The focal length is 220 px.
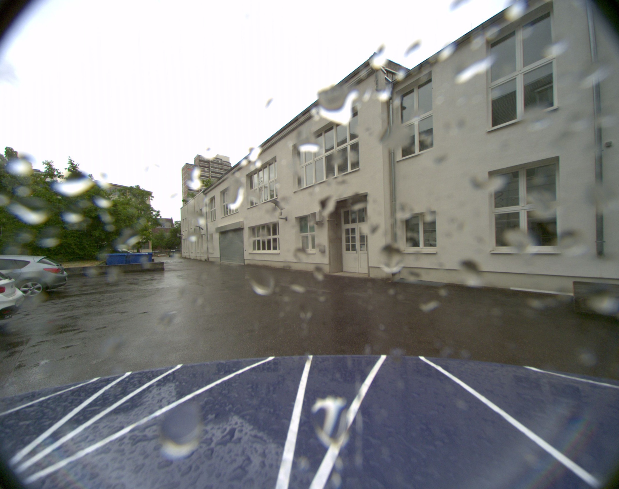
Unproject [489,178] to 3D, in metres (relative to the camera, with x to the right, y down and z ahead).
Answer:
(5.25, -1.99, 6.37)

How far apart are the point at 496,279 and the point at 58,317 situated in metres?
11.9

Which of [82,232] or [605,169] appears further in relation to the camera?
[82,232]

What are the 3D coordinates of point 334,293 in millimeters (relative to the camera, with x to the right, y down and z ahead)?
(798, 1569, 7358)

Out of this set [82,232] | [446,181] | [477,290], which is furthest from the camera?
[82,232]

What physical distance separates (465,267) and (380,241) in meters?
2.85

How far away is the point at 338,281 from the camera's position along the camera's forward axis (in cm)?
932

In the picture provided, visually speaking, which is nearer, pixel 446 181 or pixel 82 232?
pixel 446 181

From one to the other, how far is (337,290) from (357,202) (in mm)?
4026

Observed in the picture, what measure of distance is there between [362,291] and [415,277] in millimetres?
2332

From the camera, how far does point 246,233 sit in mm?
18189

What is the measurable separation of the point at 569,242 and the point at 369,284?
17.7 feet

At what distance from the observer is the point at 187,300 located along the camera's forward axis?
6.93m

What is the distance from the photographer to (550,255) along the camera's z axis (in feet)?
18.7

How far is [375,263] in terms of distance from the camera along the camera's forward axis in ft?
28.7

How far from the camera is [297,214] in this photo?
12592 mm

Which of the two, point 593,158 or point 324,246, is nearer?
point 593,158

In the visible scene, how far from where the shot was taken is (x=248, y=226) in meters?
17.7

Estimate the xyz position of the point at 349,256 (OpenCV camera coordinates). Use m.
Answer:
(1.93, 0.49, 10.85)

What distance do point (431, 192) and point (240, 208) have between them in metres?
15.3

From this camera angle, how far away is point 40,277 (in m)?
7.56

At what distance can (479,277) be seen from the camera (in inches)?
261

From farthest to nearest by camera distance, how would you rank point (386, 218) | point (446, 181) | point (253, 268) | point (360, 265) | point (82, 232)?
point (82, 232) > point (253, 268) > point (360, 265) > point (386, 218) > point (446, 181)
